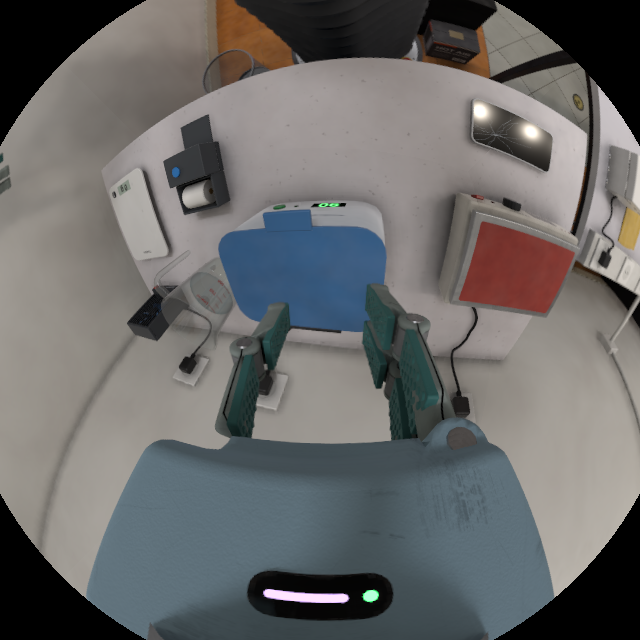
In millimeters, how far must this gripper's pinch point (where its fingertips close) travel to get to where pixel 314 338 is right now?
379

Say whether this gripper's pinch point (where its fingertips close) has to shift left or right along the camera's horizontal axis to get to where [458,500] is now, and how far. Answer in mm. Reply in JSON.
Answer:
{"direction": "right", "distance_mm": 19}

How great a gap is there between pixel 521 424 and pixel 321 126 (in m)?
0.655

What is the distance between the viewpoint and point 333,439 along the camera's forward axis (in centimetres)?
35.4

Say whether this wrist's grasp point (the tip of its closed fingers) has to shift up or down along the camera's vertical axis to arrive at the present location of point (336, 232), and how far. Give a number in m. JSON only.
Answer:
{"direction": "up", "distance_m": 0.088}

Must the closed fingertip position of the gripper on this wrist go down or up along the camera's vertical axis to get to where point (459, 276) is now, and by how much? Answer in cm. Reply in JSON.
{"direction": "up", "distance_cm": 6.2}

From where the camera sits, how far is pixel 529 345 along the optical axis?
0.433 meters

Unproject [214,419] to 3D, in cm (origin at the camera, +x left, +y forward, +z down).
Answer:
(22.1, 39.0, 20.8)

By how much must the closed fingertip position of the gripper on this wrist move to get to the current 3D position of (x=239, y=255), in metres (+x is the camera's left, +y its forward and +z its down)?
(0.099, 0.109, -0.080)

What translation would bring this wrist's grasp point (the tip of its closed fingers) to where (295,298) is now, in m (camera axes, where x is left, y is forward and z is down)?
(0.034, 0.137, -0.031)

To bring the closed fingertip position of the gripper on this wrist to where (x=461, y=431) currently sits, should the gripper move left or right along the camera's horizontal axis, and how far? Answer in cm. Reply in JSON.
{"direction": "right", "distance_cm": 2.7}

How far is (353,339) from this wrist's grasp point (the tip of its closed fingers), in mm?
359

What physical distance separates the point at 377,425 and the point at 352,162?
0.431 metres

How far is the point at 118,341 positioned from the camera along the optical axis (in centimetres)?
52.9

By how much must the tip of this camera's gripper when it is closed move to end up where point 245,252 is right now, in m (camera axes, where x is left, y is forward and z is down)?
(0.090, 0.104, -0.082)

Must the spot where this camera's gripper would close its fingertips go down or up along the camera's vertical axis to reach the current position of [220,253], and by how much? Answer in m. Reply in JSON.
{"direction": "up", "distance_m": 0.086}

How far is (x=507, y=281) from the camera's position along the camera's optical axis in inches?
8.86

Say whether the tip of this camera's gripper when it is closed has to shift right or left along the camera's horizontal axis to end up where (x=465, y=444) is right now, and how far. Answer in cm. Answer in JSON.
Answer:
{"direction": "right", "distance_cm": 2.7}

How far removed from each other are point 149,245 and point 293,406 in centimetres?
49.5

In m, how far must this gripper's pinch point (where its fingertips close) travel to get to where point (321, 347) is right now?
0.391
